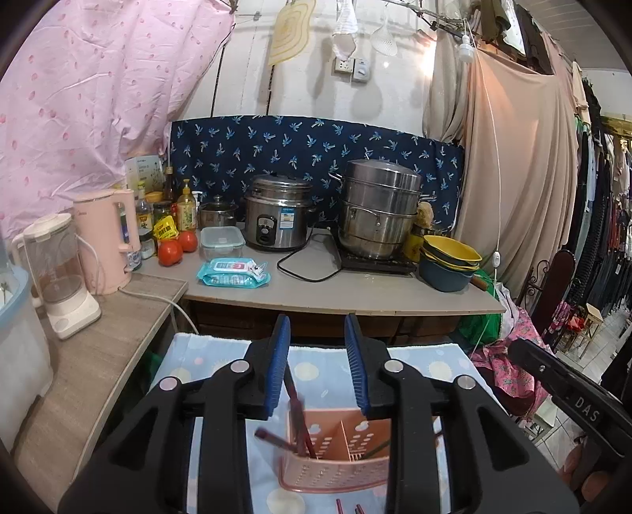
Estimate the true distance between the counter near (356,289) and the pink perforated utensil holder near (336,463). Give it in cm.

The distance is about 57.0 centimeters.

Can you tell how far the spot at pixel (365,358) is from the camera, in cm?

Close to 8.5 centimeters.

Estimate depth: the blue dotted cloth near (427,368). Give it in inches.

Approximately 18.2 inches.

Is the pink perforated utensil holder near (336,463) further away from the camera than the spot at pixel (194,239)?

no

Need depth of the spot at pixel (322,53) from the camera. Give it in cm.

Close to 89.5 centimeters.

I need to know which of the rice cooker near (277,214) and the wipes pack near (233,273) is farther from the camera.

It's the rice cooker.

